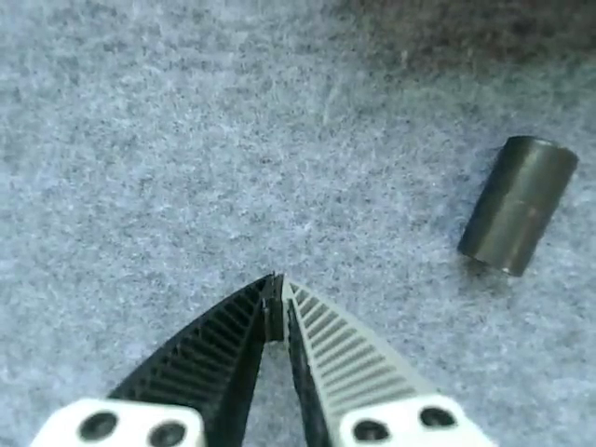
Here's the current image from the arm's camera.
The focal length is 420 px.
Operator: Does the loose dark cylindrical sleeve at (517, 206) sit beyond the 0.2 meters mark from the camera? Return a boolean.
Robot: false
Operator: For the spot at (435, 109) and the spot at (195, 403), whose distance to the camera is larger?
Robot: the spot at (435, 109)
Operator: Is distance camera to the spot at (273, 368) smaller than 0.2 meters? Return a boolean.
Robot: true
